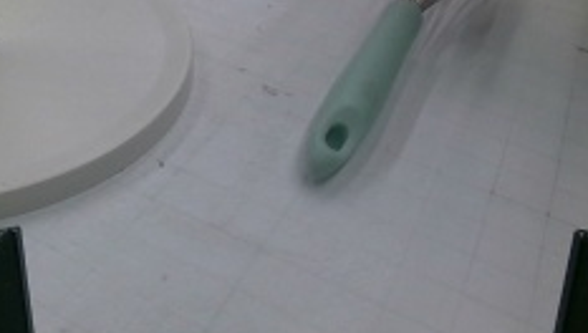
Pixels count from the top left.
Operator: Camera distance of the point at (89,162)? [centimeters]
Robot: 20.5
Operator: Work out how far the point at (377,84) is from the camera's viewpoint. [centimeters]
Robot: 25.3
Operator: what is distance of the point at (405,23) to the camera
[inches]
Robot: 11.5
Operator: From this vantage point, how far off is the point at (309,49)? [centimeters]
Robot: 30.8
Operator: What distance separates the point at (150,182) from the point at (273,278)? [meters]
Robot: 0.066
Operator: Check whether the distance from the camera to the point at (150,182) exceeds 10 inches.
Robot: Nope.
